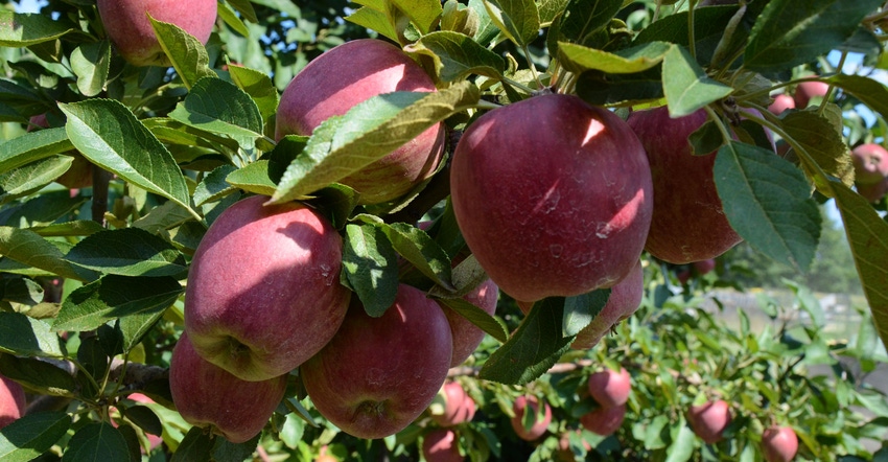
the green leaf at pixel 369,136 vs pixel 713,42, which is further away -> pixel 713,42
Find the distance between the ripe red apple at pixel 553,197 and the camera. Report lengths in meters. Number only. -> 0.370
What's the 3D distance the green leaf at pixel 369,136 to the ripe red apple at pixel 553,197, in meters? Number only. -> 0.077
How far off is pixel 579,231 from whoever took this picture, in meters? Number only. -> 0.373
Give me the range from the camera to pixel 630,232. Report lengths in meters. Number only. -> 0.381
Work out how far pixel 568,113 is from the camera's viewpoint. Report lengths in meters. Number only. -> 0.380
